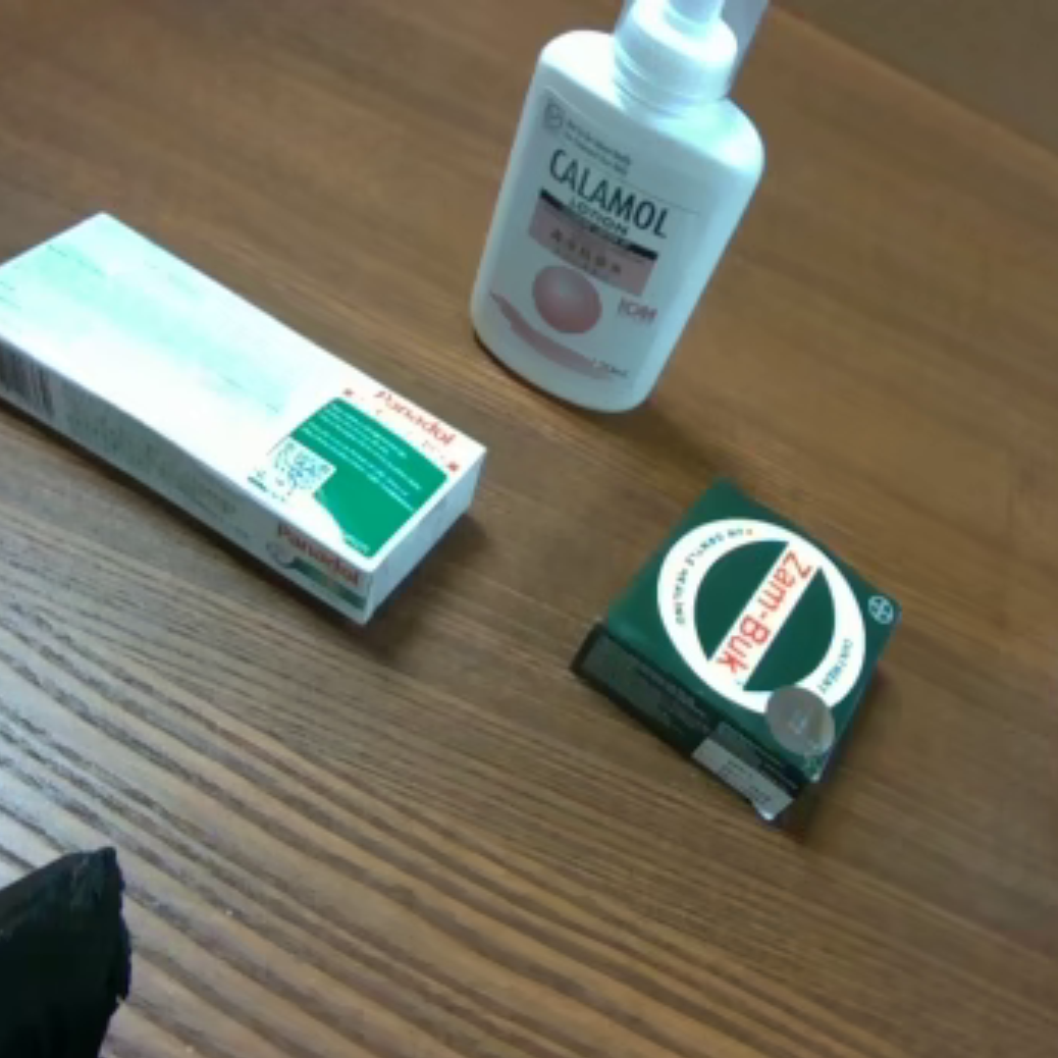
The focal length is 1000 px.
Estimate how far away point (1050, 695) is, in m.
0.300
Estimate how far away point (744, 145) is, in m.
0.243
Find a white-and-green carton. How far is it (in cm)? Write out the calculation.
Pixel: (96, 331)
Opposite edges: (152, 487), (260, 313)
Span in pixels = sqrt((260 - 152)^2 + (487 - 313)^2) = 205 px
Real span ≈ 5.1 cm
Depth = focal length * real span / span in pixels = 1000 * 5.1 / 205 = 24.9 cm
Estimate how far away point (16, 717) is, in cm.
20.1
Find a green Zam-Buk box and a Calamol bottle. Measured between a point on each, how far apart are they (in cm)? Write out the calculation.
Green Zam-Buk box: pixel (735, 646), depth ≈ 24.0 cm
Calamol bottle: pixel (640, 151), depth ≈ 23.9 cm
Offset in the image plane ≈ 12.2 cm
Depth offset = 24.0 - 23.9 = 0.1 cm
Distance = sqrt(offset in the image plane^2 + depth offset^2) = sqrt(12.2^2 + 0.1^2) = 12.2 cm
